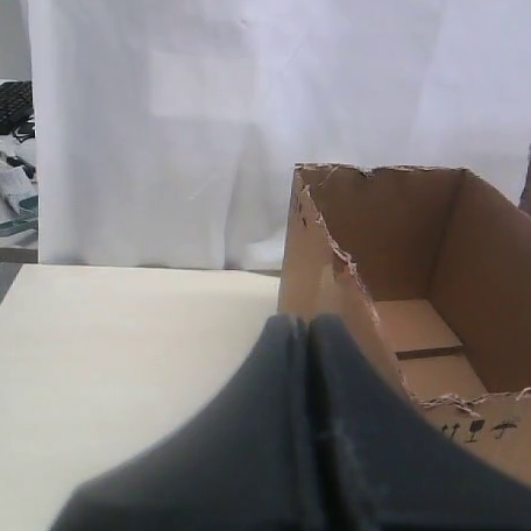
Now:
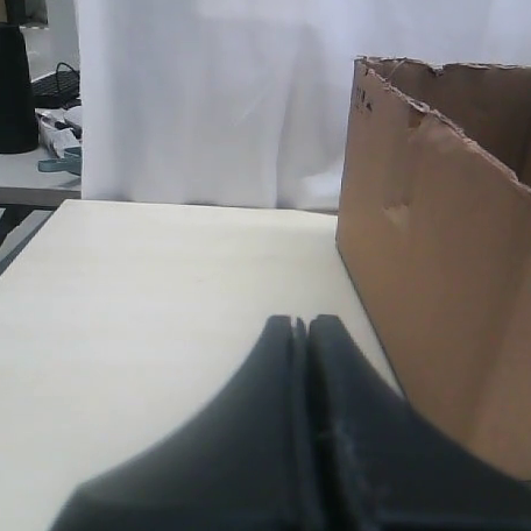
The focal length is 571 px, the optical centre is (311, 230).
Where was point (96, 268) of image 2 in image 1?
[57, 350]
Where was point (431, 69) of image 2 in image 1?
[362, 172]
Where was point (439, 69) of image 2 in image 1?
[369, 172]
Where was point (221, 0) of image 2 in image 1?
[170, 98]
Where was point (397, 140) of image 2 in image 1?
[325, 271]
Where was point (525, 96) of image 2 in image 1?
[444, 192]
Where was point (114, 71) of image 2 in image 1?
[69, 155]
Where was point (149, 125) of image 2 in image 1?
[103, 201]
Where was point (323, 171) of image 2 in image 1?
[267, 238]
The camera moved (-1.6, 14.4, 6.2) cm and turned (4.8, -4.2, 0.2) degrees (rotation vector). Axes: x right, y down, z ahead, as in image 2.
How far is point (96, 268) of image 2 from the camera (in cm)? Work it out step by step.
Match in image 1: (57, 350)
Lens distortion: small
Without the rotation = (57, 350) rotated by (-4.8, 4.2, -0.2) degrees = (101, 397)
Disparity in y = 397 - 268 = 129 px
Pixels from centre = 397 - 230 = 167 px
Depth = (focal length × move down - pixels from centre × move ahead) / disparity = (571 × 14.4 - 167 × 6.2) / 129 = (8222.4 - 1035.4) / 129 = 7187 / 129 = 55.7 cm
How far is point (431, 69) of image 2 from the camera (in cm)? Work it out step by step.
Match in image 1: (362, 172)
Lens distortion: small
Without the rotation = (362, 172) rotated by (-4.8, 4.2, -0.2) degrees = (404, 219)
Disparity in y = 219 - 69 = 150 px
Pixels from centre = 219 - 230 = -11 px
Depth = (focal length × move down - pixels from centre × move ahead) / disparity = (571 × 14.4 - (-11) × 6.2) / 150 = (8222.4 - (-68.2)) / 150 = 8290.6 / 150 = 55.3 cm
